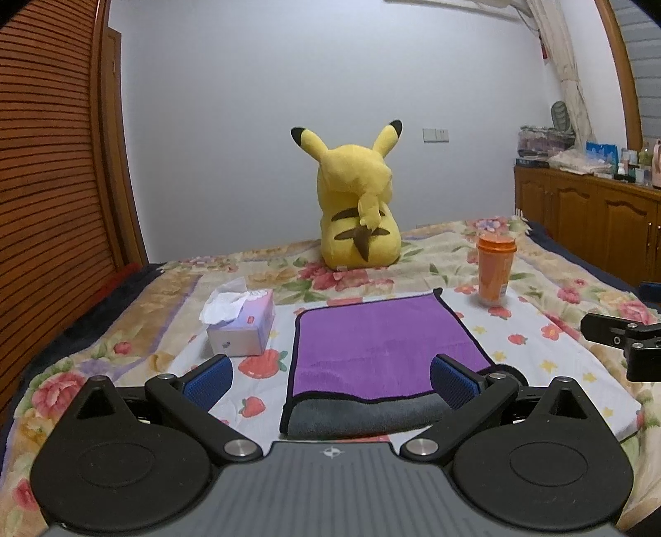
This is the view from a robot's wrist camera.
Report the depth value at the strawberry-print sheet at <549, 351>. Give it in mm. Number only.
404
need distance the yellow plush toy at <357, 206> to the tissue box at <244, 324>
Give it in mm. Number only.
504
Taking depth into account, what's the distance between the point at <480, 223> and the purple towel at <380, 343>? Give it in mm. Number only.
905
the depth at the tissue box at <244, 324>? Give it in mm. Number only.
487
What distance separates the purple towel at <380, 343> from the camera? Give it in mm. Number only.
497
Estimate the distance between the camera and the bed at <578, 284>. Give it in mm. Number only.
631
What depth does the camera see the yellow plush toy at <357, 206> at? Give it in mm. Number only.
844
